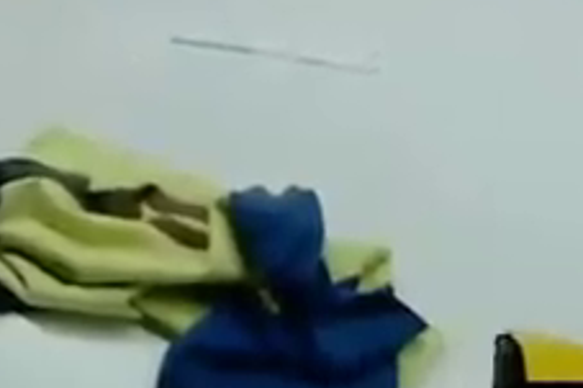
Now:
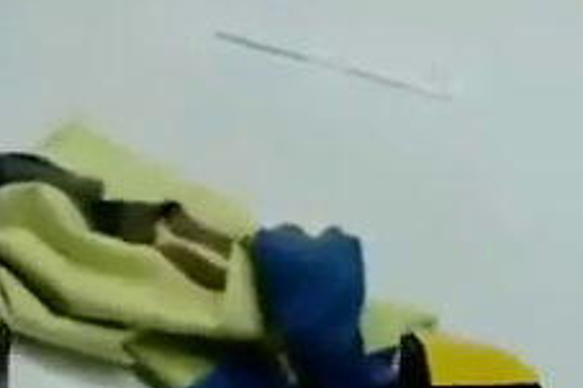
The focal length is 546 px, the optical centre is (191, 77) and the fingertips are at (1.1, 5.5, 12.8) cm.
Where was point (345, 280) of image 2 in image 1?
[305, 225]
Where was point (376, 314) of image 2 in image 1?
[337, 250]
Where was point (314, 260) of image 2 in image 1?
[279, 212]
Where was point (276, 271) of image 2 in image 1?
[249, 224]
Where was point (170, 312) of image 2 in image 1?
[168, 266]
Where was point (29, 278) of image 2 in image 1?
[40, 259]
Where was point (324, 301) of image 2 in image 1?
[290, 242]
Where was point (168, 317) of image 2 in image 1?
[166, 271]
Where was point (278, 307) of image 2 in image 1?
[255, 252]
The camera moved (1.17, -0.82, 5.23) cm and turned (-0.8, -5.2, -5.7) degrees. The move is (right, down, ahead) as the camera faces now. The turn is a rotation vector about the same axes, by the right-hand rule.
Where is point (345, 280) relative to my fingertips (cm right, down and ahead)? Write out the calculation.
In image 1: (305, 225)
Lens distortion: too large to triangulate
Estimated depth ≈ 20.6 cm
Right of the camera ≈ 6.3 cm
Down from the camera ≈ 8.3 cm
Offset = (right, down, depth) - fingertips = (6.3, 8.3, 20.6) - (1.1, 5.5, 12.8) = (5.2, 2.8, 7.8) cm
Between the fingers? no
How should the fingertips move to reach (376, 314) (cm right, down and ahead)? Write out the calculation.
In image 1: (337, 250)
Lens distortion: too large to triangulate
Estimated depth ≈ 24.0 cm
Right of the camera ≈ 9.1 cm
Down from the camera ≈ 11.7 cm
Offset = (right, down, depth) - fingertips = (9.1, 11.7, 24.0) - (1.1, 5.5, 12.8) = (8.0, 6.2, 11.2) cm
Between the fingers? no
